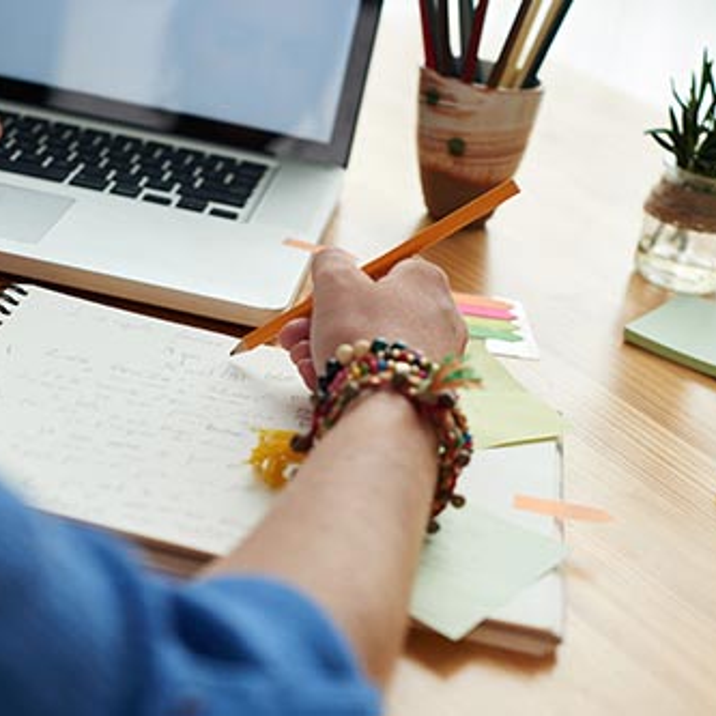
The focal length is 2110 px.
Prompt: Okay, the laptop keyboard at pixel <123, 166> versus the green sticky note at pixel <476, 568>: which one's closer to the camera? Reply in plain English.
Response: Checking the laptop keyboard at pixel <123, 166> against the green sticky note at pixel <476, 568>, the one with less depth is the green sticky note.

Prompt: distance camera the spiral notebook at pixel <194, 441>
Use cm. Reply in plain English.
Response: The distance from the camera to the spiral notebook at pixel <194, 441> is 98.3 centimeters.

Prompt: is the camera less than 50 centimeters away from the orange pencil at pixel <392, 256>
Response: no

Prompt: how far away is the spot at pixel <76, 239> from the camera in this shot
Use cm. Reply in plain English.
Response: The scene depth at the spot at pixel <76, 239> is 117.6 centimeters.

